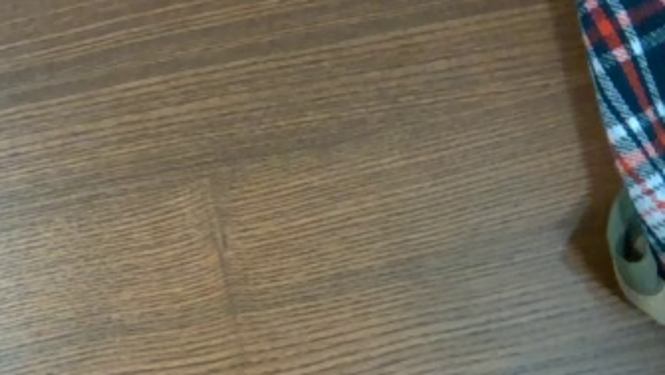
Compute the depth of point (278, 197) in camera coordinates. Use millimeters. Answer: 256mm
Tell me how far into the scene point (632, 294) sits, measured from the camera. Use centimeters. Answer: 26.1cm
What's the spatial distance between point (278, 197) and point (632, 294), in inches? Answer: 5.5in
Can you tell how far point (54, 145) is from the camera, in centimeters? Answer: 24.5cm
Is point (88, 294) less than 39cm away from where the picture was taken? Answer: yes
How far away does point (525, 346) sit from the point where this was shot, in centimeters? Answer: 26.5cm
